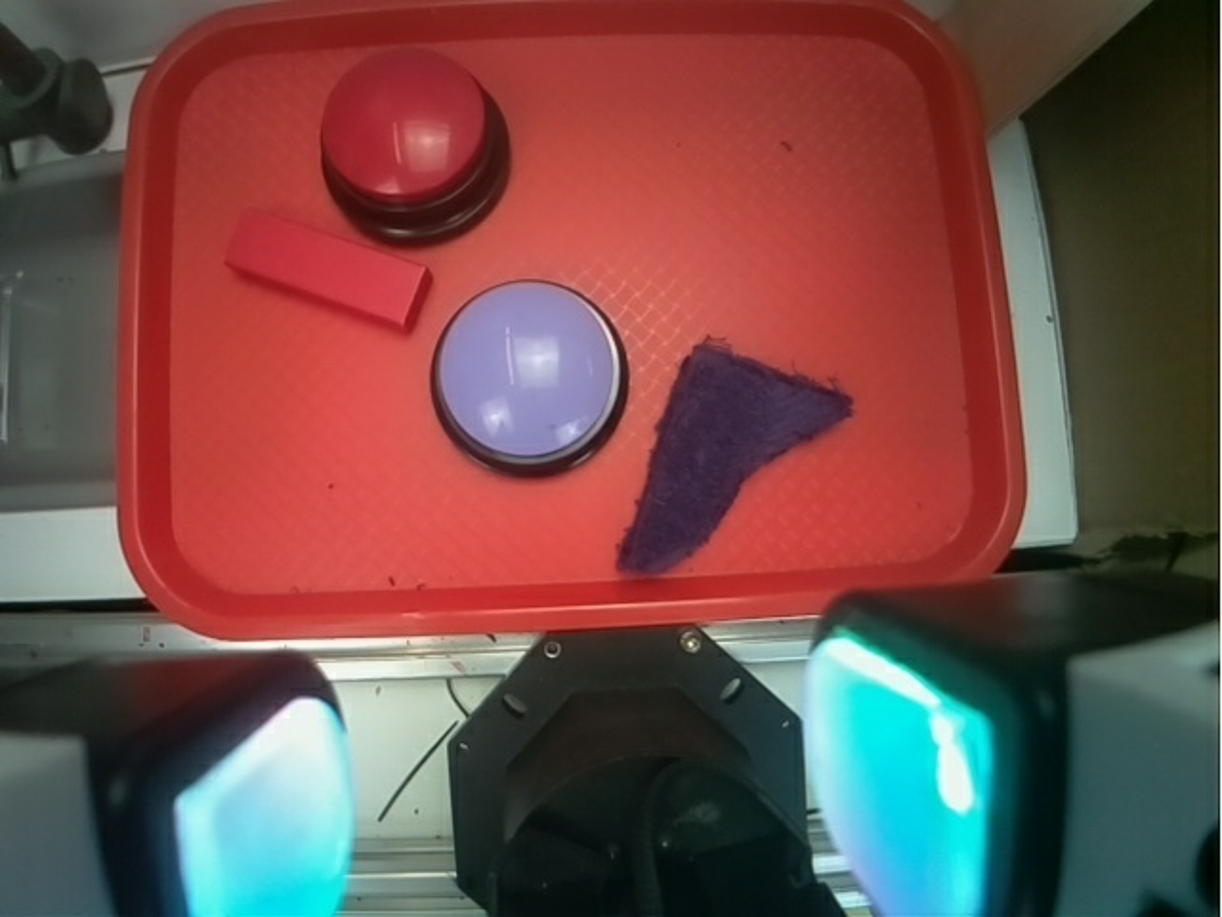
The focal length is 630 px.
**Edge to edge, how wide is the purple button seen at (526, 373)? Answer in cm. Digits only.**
7.7

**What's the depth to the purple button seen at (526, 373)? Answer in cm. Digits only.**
25.4

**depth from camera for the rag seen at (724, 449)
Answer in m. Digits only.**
0.276

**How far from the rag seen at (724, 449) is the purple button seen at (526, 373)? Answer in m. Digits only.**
0.093

